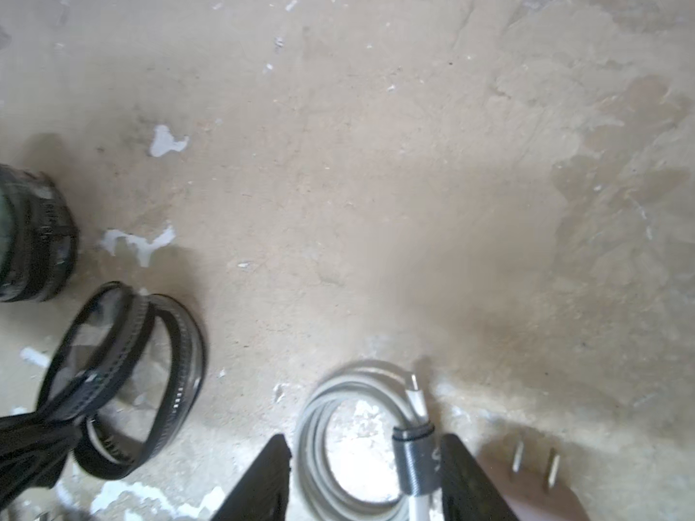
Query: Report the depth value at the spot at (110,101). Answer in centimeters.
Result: 24.6
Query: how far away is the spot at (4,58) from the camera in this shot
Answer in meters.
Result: 0.295
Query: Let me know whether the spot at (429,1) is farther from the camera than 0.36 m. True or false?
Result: false
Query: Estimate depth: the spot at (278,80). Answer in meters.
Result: 0.198
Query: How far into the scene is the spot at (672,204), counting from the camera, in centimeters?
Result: 12.7
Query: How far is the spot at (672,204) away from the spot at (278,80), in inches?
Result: 8.0
